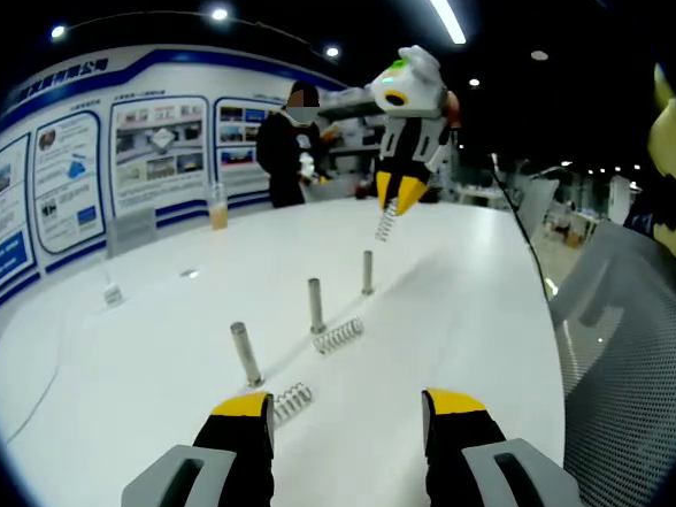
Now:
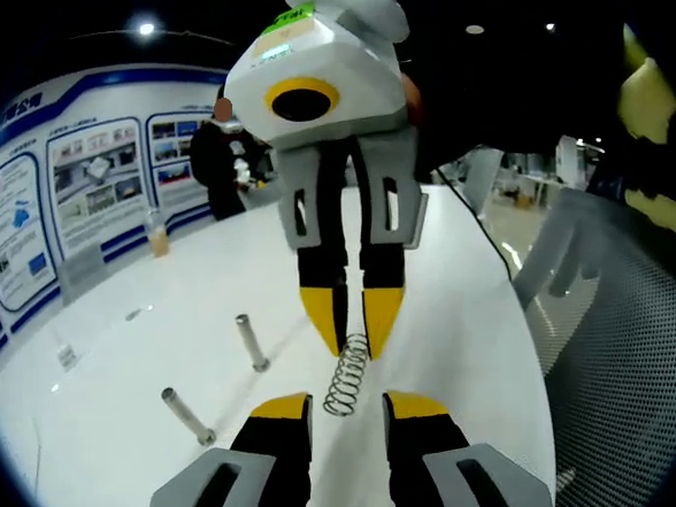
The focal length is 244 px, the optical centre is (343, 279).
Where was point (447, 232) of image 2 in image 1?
[497, 252]
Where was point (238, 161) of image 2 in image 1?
[304, 154]
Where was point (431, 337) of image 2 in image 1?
[472, 332]
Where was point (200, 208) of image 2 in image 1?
[258, 194]
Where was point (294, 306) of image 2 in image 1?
[355, 286]
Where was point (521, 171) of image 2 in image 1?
[574, 208]
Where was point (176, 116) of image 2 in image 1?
[245, 103]
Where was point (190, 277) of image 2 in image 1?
[250, 250]
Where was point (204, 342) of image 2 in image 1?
[262, 304]
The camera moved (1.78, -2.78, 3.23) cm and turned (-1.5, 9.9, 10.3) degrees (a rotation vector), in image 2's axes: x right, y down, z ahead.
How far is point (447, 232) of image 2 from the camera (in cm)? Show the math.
In image 1: (497, 252)
Lens distortion: too large to triangulate
Depth by eye ≈ 52.1 cm
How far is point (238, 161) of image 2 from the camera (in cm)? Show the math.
In image 1: (304, 154)
Lens distortion: too large to triangulate
Depth by eye ≈ 127.5 cm
